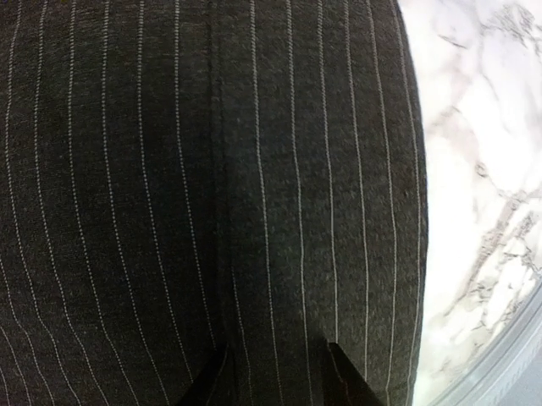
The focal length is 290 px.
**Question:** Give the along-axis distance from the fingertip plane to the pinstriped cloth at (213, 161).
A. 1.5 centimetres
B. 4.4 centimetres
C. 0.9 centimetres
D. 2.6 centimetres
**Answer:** D.

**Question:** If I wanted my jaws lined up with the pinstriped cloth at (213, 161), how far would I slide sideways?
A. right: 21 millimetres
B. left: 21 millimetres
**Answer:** B.

